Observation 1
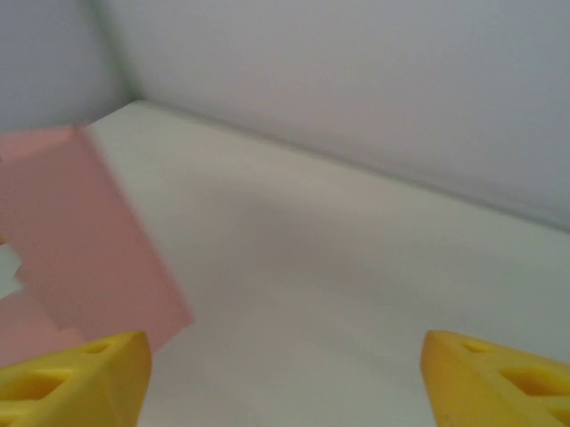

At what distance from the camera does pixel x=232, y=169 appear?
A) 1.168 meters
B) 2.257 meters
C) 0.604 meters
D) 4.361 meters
C) 0.604 meters
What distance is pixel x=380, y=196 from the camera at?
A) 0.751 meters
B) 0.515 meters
B) 0.515 meters
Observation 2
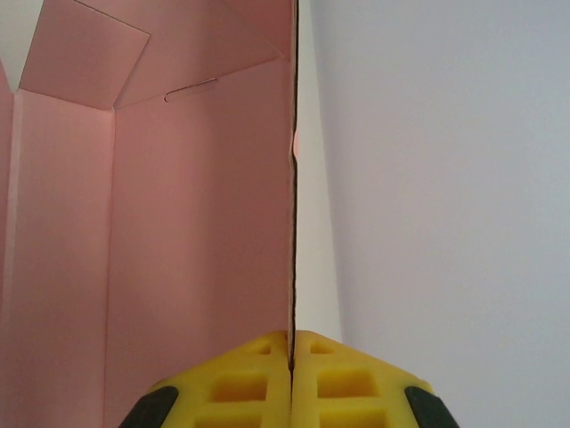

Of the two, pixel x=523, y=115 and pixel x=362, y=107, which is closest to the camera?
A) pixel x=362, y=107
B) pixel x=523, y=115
B) pixel x=523, y=115
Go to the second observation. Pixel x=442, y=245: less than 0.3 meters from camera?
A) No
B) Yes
A) No
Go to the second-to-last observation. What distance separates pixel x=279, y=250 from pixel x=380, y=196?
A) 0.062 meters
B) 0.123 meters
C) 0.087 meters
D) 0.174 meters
D) 0.174 meters
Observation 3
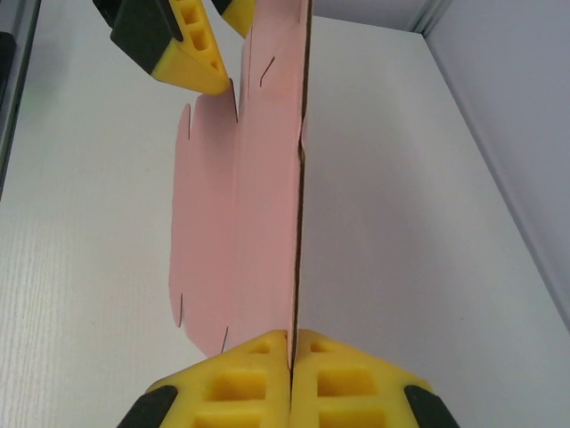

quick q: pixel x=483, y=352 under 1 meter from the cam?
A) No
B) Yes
B) Yes
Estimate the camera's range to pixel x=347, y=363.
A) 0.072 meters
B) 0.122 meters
A) 0.072 meters
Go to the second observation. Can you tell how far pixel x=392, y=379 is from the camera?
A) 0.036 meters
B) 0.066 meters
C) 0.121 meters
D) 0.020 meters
B) 0.066 meters
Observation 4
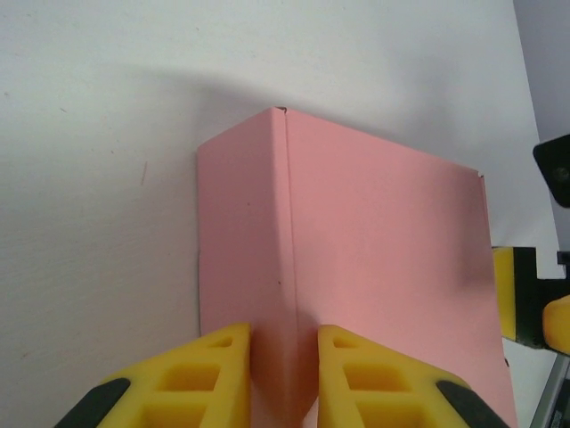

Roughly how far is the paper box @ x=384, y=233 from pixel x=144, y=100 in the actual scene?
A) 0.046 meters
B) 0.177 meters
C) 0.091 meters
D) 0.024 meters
C) 0.091 meters
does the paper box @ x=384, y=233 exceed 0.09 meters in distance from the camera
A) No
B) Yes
B) Yes
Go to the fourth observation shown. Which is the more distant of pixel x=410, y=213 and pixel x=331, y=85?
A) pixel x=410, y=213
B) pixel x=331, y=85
B) pixel x=331, y=85
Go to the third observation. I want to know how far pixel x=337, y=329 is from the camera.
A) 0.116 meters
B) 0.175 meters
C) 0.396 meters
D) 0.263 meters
C) 0.396 meters
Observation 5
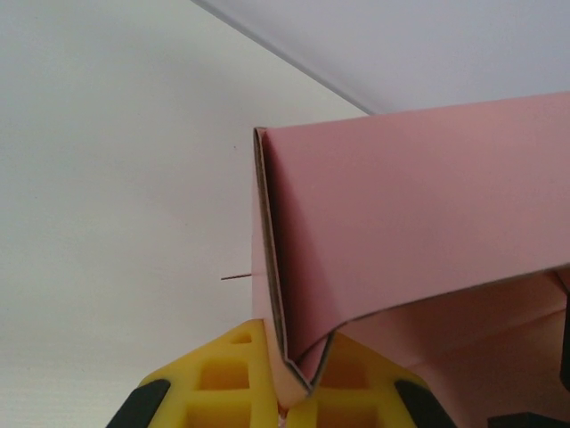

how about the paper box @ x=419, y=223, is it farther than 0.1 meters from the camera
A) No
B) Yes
A) No
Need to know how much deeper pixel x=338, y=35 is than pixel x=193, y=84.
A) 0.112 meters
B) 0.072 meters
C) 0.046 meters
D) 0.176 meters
A) 0.112 meters
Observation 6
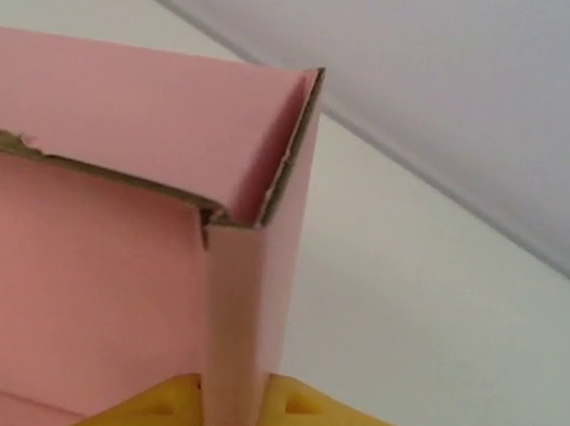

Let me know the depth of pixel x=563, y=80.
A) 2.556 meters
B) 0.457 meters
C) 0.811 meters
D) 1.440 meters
B) 0.457 meters
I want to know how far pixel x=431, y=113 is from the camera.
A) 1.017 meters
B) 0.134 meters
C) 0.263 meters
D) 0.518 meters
D) 0.518 meters
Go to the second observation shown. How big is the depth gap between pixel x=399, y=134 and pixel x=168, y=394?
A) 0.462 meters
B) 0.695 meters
A) 0.462 meters
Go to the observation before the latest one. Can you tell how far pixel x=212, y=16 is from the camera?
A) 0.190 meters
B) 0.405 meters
B) 0.405 meters
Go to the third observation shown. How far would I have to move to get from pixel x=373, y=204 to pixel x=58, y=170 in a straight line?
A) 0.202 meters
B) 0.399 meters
B) 0.399 meters
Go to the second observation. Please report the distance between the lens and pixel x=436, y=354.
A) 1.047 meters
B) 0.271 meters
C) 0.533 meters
C) 0.533 meters
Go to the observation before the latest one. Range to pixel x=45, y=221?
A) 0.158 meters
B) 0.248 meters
B) 0.248 meters
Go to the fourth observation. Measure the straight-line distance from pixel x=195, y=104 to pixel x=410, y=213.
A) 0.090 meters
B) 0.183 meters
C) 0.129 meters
A) 0.090 meters
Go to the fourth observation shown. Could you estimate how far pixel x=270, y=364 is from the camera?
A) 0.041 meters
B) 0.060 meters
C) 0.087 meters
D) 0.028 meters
C) 0.087 meters
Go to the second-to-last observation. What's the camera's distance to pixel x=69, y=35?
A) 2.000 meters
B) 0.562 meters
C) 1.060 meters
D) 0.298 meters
D) 0.298 meters
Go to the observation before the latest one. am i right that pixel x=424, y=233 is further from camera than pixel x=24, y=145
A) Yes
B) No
B) No
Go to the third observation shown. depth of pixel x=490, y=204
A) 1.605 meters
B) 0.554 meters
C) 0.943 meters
B) 0.554 meters
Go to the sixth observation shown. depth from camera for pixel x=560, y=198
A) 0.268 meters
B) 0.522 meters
B) 0.522 meters
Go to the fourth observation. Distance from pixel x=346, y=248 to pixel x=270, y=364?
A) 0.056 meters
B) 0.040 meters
B) 0.040 meters
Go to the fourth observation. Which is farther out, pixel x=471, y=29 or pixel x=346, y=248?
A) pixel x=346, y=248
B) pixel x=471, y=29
B) pixel x=471, y=29
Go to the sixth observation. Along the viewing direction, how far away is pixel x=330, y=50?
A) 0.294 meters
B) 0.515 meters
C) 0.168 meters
B) 0.515 meters
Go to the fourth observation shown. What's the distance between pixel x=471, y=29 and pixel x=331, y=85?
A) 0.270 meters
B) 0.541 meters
A) 0.270 meters
